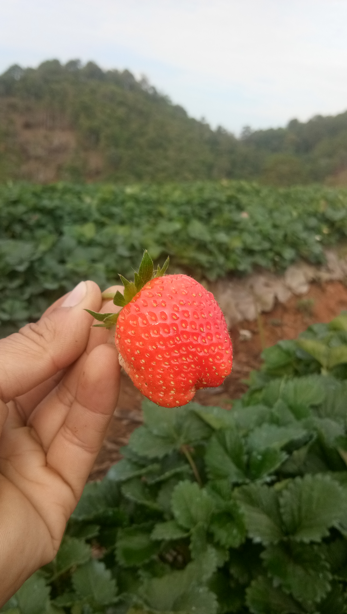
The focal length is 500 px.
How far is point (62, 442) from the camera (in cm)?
26.6
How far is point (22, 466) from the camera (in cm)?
25.7
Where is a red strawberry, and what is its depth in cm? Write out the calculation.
Pixel: (171, 337)
Endpoints: (144, 255), (193, 395)
Size in pixels = sqrt((193 - 144)^2 + (395 - 255)^2) = 148 px
Physical size ≈ 6.6 cm
Depth = focal length * physical size / size in pixels = 500 * 6.6 / 148 = 22.3 cm
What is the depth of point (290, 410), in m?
0.323
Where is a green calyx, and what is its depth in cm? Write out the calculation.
Pixel: (129, 289)
Endpoints: (94, 325), (167, 256)
Size in pixels = sqrt((167 - 94)^2 + (325 - 256)^2) = 100 px
Physical size ≈ 4.7 cm
Depth = focal length * physical size / size in pixels = 500 * 4.7 / 100 = 23.5 cm
